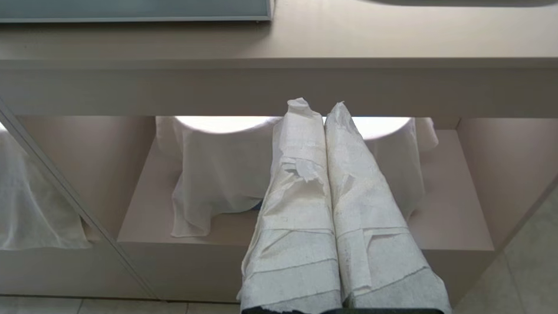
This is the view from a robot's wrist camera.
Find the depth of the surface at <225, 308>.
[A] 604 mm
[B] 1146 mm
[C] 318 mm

[B]

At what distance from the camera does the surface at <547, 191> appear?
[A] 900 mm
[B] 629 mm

[B]

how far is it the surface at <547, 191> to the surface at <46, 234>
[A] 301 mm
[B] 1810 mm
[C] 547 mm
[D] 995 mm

[D]

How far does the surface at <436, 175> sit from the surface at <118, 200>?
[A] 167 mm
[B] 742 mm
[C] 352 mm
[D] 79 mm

[B]

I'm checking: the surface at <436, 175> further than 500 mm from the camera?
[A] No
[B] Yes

[B]

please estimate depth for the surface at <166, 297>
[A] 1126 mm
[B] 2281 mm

[A]

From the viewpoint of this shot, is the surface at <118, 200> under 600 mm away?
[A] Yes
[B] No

[B]

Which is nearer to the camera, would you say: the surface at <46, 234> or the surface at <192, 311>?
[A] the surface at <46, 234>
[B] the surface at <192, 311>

[A]

